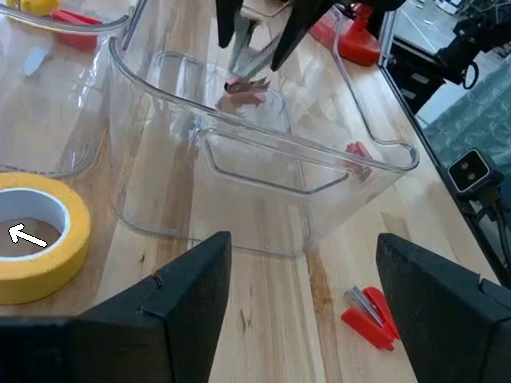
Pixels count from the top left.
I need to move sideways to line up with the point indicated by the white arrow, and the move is 6.1 in to the left.
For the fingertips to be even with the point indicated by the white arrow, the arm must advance 2.8 in.
